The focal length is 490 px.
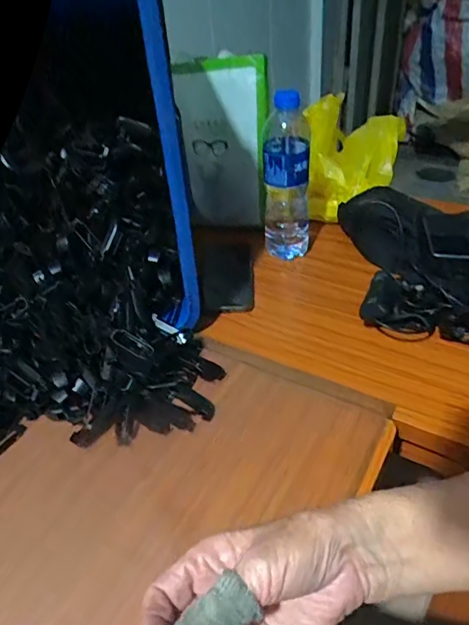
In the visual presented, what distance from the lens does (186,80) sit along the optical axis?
0.765 metres

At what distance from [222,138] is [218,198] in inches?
3.59

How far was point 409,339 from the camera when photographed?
23.47 inches

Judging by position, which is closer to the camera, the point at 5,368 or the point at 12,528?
the point at 12,528

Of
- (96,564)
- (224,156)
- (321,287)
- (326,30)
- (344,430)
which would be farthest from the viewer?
(326,30)

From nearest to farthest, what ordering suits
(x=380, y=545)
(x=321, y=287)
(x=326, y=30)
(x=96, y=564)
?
(x=380, y=545) → (x=96, y=564) → (x=321, y=287) → (x=326, y=30)

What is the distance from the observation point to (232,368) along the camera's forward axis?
0.568 meters

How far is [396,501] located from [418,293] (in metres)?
0.325

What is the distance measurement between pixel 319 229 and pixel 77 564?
59.5 centimetres

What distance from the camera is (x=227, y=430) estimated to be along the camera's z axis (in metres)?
0.506

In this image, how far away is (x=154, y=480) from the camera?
0.470 m

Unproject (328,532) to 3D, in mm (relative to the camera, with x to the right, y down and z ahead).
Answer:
(52, 122, 273)

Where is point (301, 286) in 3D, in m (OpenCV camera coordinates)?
(0.095, -0.036, 0.700)

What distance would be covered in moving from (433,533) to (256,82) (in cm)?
61.8

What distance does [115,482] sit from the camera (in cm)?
47.0

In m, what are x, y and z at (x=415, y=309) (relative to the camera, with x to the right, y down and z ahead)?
(0.213, -0.004, 0.582)

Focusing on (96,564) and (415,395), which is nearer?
(96,564)

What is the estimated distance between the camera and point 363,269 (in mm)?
733

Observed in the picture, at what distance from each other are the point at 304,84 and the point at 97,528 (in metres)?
2.122

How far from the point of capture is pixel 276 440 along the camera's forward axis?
1.610ft

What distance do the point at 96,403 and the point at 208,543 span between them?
272mm

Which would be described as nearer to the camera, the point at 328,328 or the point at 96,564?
the point at 96,564

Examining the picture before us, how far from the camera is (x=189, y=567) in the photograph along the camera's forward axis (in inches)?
10.80
